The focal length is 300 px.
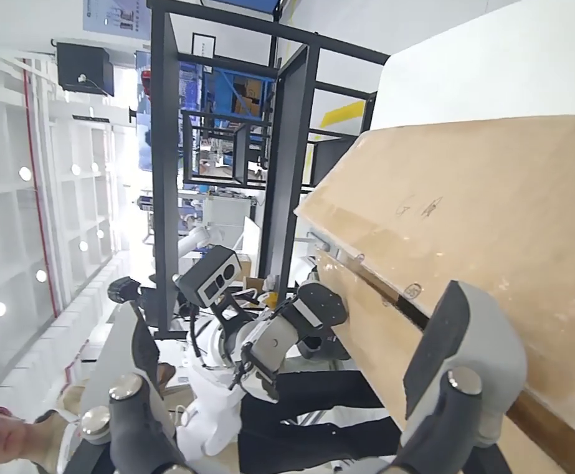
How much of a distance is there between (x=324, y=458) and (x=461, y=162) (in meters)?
0.98

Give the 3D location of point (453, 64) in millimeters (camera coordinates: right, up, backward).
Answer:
(235, 246, -433)

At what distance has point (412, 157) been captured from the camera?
0.25m

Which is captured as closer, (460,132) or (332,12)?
(460,132)

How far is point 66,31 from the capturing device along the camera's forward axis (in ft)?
9.06

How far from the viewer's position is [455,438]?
2.22 inches

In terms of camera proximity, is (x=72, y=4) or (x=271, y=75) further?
(x=72, y=4)

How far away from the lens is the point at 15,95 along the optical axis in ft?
13.05

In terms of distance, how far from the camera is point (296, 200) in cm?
80.7

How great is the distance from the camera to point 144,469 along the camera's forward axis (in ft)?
0.18

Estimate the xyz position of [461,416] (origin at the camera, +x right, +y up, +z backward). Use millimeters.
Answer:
(38, -39, -59)

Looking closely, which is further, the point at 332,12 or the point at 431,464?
the point at 332,12

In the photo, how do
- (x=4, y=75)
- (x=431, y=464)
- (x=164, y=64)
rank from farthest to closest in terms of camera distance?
(x=4, y=75)
(x=164, y=64)
(x=431, y=464)

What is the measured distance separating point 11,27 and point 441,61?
12.338 feet

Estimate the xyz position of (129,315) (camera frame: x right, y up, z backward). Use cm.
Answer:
(-5.4, -2.7, -10.0)

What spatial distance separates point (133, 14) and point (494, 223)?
3.71m

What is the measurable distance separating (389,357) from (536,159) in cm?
18.8

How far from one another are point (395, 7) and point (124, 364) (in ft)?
7.15

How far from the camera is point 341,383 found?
101.3 cm

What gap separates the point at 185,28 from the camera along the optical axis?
3.13 metres

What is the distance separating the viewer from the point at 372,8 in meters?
1.94

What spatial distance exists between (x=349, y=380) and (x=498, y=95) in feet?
3.18

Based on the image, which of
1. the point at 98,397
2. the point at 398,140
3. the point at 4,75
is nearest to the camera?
the point at 98,397
